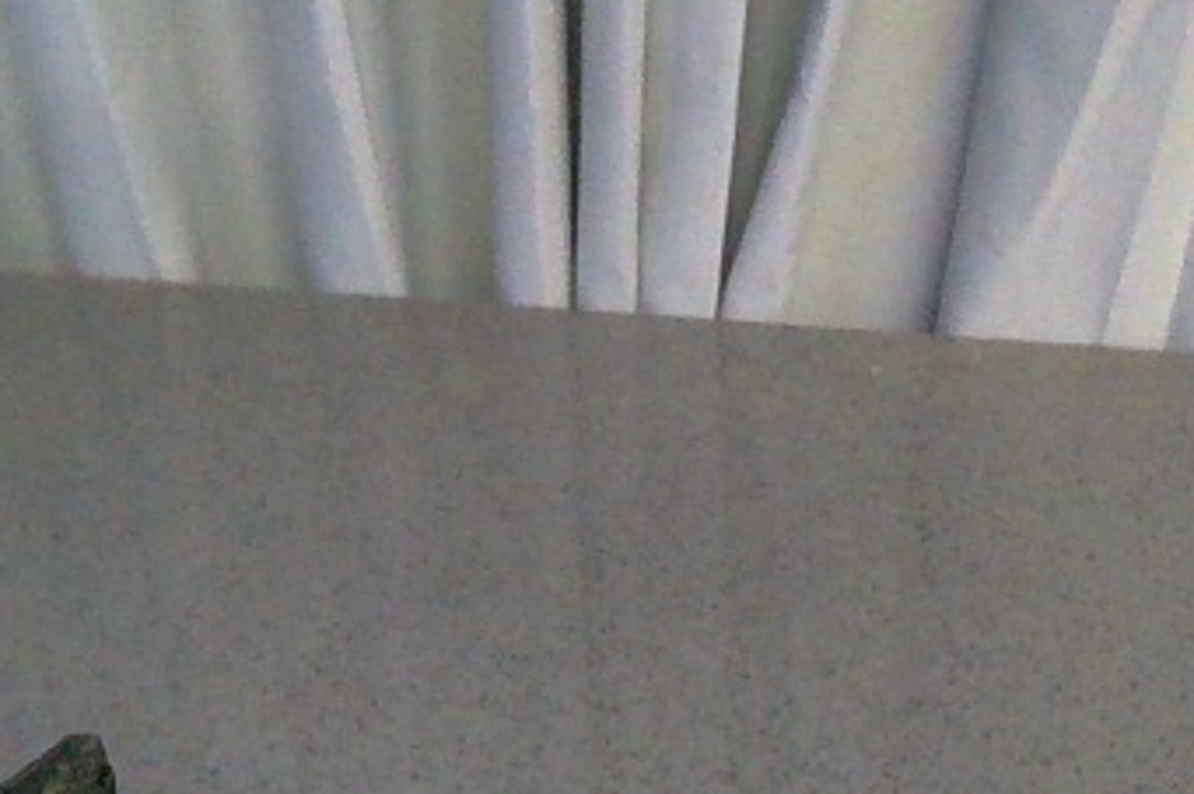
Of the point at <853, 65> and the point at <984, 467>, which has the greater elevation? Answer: the point at <853, 65>
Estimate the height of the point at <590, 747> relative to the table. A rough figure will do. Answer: 0 mm
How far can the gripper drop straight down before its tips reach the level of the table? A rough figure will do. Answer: 229 mm
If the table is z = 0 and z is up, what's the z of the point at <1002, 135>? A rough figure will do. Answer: 104 mm
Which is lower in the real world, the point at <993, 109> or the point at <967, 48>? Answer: the point at <993, 109>
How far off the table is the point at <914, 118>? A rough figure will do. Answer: 101 mm
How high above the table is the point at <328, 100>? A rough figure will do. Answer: 105 mm
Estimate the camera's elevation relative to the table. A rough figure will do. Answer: 302 mm
